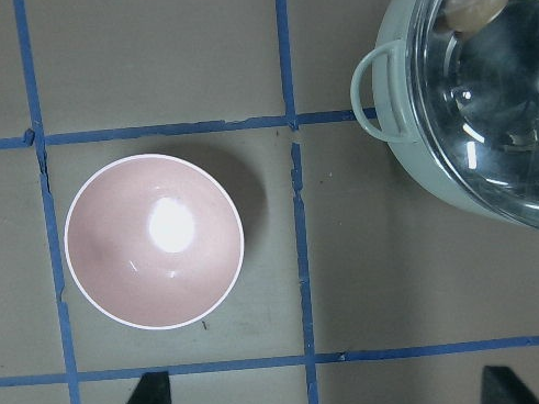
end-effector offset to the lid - Right: 18.6 cm, up: 11.6 cm and forward: 28.7 cm.
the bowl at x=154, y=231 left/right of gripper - Left.
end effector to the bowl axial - 32.0 cm.
